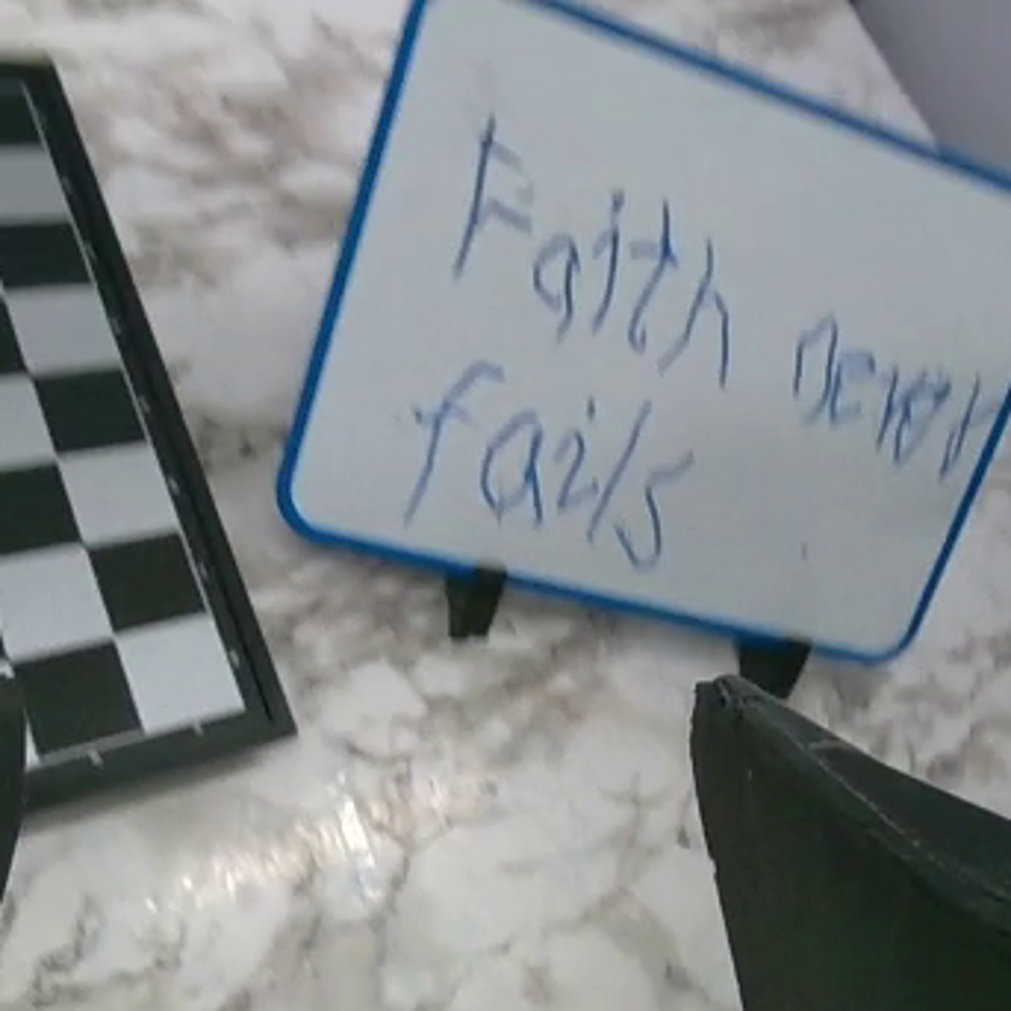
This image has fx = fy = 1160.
If a printed copy of the photo were rotated by 180 degrees twice, where would the whiteboard seen at x=676, y=349 be, left or right? -> right
To get the whiteboard seen at x=676, y=349 centred in the shot as soon as possible, should the camera turn left or right? -> right
